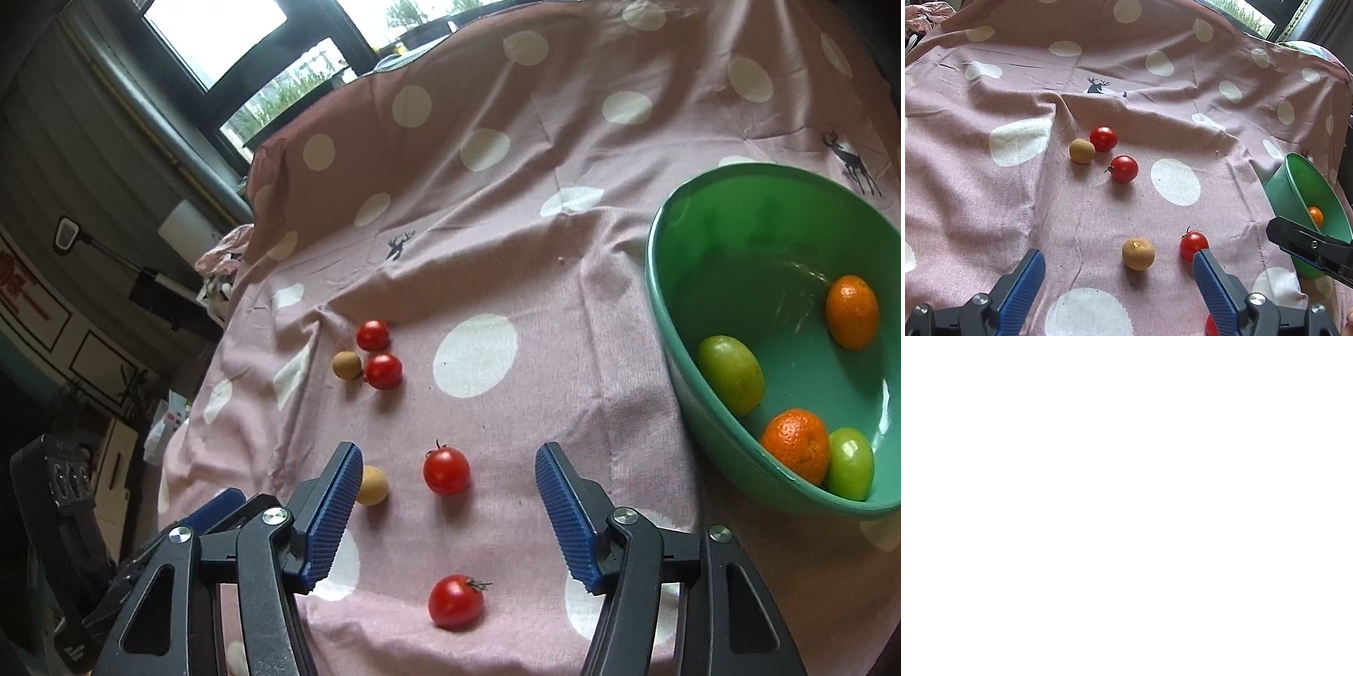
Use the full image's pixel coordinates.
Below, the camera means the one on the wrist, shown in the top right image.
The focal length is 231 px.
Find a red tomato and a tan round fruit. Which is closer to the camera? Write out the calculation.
Red tomato: at (1193, 244), depth ≈ 19.8 cm
Tan round fruit: at (1138, 253), depth ≈ 17.5 cm
Compare the depths: 17.5 < 19.8
Closer to the camera: tan round fruit
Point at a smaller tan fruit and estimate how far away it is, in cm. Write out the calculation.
Pixel: (1081, 151)
Edge pixels: (1069, 152), (1095, 152)
Size in pixels = 1095 − 1069 = 26 px
Physical size ≈ 2.6 cm
Depth = focal length × physical size ÷ size in pixels = 231 × 2.6 ÷ 26 = 23.1 cm
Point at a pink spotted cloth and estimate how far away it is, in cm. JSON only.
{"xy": [934, 187], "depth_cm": 15.6}
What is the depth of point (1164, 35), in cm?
43.8
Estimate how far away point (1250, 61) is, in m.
0.49
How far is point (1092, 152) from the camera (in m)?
0.23
